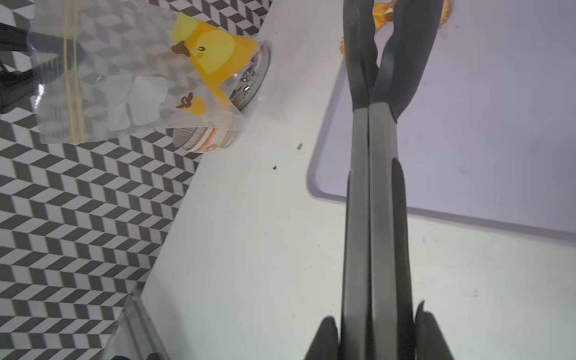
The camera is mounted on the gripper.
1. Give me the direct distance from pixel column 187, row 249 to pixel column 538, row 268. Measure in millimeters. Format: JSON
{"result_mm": 479}
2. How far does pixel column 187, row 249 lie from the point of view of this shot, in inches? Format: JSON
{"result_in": 21.3}
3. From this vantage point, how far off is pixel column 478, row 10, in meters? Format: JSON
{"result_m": 0.259}
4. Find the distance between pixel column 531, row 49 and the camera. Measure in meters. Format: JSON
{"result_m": 0.211}
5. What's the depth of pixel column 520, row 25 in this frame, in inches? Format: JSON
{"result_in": 8.8}
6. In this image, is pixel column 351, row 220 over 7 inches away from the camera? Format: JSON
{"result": false}
